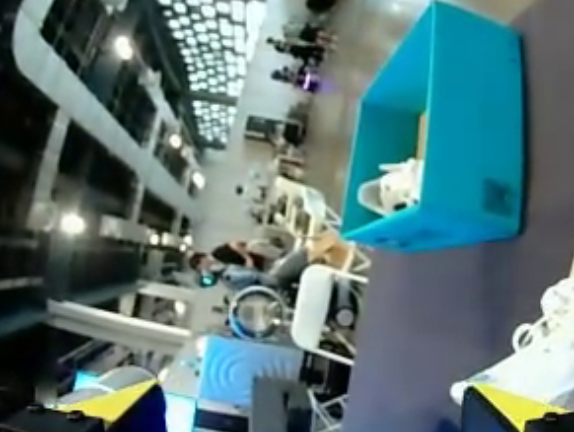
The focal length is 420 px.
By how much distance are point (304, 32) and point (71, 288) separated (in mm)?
6211

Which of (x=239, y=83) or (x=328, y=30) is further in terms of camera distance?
(x=239, y=83)

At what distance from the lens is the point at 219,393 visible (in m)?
3.202

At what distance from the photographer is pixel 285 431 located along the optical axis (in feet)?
8.427

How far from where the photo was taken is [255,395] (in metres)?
2.935

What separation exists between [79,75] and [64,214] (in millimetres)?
2349

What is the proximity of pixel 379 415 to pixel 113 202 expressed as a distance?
7.794 m

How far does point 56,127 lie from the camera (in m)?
5.786

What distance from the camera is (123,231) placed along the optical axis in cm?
756.4

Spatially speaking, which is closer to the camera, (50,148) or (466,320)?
(466,320)

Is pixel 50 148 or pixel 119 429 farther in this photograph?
pixel 50 148

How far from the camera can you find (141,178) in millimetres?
7873

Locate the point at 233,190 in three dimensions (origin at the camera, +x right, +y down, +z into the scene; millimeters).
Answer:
(-994, -481, 7699)

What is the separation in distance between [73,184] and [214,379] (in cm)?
495.3

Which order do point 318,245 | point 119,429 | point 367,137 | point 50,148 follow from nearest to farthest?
point 119,429
point 367,137
point 318,245
point 50,148

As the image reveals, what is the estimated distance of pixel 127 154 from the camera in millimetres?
7747

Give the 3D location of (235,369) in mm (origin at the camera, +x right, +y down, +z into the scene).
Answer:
(-435, 1260, 3241)

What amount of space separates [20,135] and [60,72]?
3.805ft

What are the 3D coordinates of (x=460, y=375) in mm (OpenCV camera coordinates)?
(235, 217, 500)

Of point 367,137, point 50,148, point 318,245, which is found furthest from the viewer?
point 50,148

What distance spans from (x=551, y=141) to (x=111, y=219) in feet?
26.250

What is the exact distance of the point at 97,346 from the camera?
6610mm

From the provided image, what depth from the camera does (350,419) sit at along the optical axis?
92.0cm
